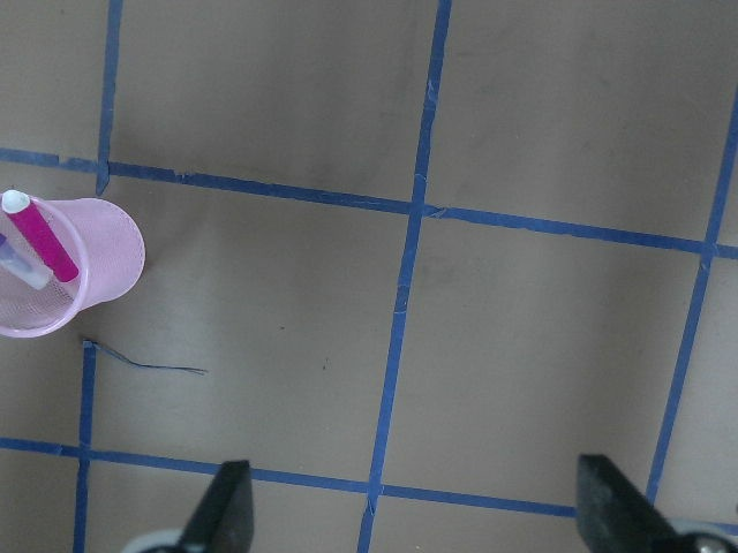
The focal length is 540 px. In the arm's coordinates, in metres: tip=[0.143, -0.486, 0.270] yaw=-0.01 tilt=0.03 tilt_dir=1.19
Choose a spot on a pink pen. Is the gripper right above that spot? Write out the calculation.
Pink pen: at (44, 242)
Spot straight below the gripper: (383, 317)
Offset right in the image ≈ -0.214 m
Offset up in the image ≈ 0.070 m
Image right, in the arm's axes = (cos(yaw), sin(yaw)) = (cos(-0.01), sin(-0.01)) = (1.000, -0.010)
Image up, in the arm's axes = (-sin(yaw), cos(yaw)) = (0.010, 1.000)
Move = offset right × image right + offset up × image up = -0.214 × (1.000, -0.010) + 0.070 × (0.010, 1.000) = (-0.213, 0.072) m
Target = tip + move = (0.143, -0.486) + (-0.213, 0.072) = (-0.070, -0.414) m
Distance to move = √((-0.213)² + 0.072²) = 0.225 m
Lined up (within 0.02 m)? 0.225 ≥ 0.02, so no
